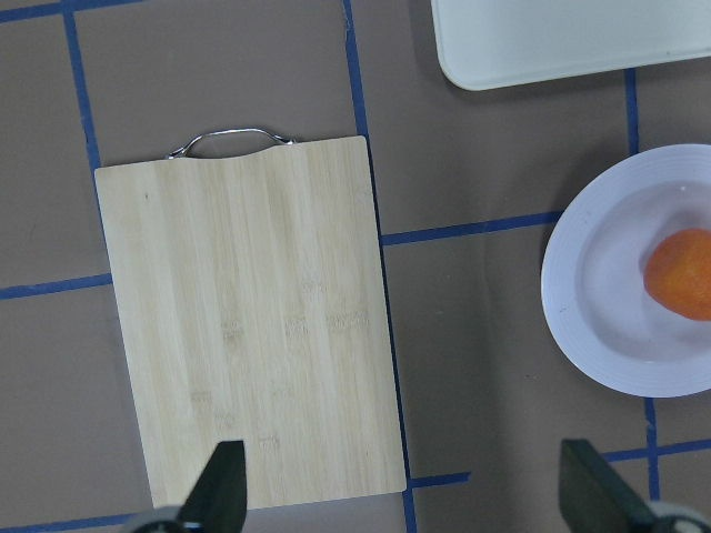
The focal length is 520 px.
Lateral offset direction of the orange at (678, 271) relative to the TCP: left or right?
Right
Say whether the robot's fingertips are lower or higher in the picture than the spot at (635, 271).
Lower
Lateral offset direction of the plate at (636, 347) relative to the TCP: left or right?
Right
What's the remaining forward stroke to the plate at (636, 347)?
Approx. 0.301 meters
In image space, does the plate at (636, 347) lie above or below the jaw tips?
Above
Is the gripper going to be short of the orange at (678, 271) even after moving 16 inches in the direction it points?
No
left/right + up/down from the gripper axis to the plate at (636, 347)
Right 0.235 meters; down 0.047 meters
